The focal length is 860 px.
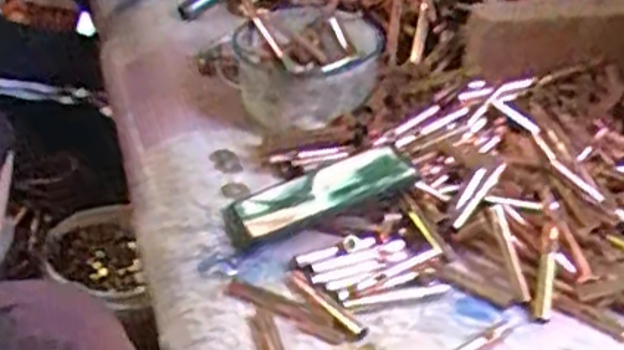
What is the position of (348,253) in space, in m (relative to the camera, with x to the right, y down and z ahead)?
(0.029, 0.064, 0.693)

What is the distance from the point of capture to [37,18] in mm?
1631

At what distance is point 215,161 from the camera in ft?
2.707

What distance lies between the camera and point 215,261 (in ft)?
2.285

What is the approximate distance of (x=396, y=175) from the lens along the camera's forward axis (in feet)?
2.417

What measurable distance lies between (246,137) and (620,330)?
15.66 inches

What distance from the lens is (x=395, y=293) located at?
66.4cm

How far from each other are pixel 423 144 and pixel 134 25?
48.8 cm

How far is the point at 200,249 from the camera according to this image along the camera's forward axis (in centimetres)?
71.3

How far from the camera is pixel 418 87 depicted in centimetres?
86.4

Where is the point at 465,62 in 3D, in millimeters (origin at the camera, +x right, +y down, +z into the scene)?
(164, -120, 912)

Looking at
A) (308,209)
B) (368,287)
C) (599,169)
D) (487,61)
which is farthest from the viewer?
(487,61)

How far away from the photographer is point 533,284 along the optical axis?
67.6 cm

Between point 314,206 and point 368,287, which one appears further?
point 314,206

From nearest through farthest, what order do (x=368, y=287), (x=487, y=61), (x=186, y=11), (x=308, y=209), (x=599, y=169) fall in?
(x=368, y=287) < (x=308, y=209) < (x=599, y=169) < (x=487, y=61) < (x=186, y=11)

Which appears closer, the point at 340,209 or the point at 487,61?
the point at 340,209

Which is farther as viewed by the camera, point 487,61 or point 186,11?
point 186,11

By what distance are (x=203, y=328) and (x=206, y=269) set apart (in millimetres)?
66

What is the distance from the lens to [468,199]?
0.735m

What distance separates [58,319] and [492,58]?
0.535 m

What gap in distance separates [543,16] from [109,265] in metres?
0.737

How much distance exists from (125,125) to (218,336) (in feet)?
1.222

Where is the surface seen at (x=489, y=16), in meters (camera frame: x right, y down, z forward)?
(0.188, -0.168, 0.910)
